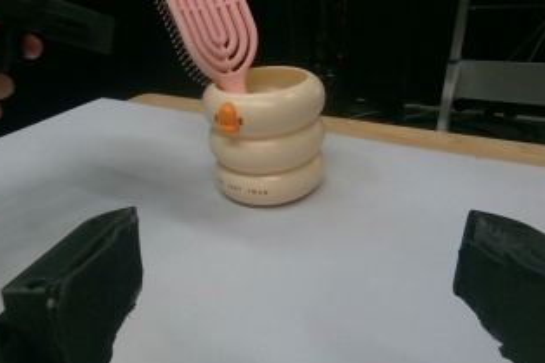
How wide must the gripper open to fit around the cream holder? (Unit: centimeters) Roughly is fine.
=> About 10 cm
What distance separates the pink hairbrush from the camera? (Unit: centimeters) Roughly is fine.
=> About 29 cm
